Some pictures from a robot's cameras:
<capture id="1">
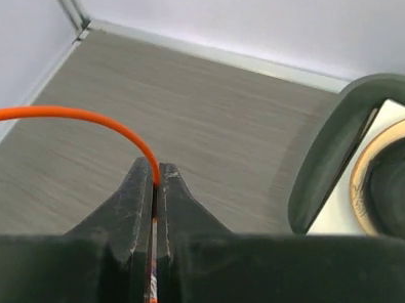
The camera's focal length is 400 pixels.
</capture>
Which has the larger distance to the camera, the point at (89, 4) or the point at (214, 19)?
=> point at (89, 4)
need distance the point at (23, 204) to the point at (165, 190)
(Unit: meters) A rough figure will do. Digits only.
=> 0.53
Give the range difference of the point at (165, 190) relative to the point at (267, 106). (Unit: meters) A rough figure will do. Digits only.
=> -0.47
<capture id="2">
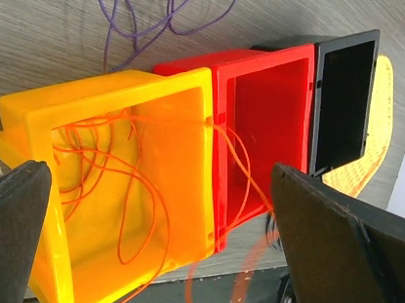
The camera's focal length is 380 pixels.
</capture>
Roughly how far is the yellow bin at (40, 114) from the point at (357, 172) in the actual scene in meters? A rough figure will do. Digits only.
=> 0.54
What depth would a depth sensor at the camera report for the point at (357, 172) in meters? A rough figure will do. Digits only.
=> 0.61
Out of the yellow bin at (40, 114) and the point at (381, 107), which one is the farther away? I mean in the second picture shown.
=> point at (381, 107)
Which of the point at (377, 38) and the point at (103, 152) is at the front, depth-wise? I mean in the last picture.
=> point at (103, 152)
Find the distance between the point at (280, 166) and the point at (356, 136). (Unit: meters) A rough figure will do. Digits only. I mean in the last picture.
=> 0.32
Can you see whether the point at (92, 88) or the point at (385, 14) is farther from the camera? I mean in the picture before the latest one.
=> point at (92, 88)
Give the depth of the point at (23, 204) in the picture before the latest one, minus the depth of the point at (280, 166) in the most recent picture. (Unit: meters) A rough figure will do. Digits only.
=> 0.43
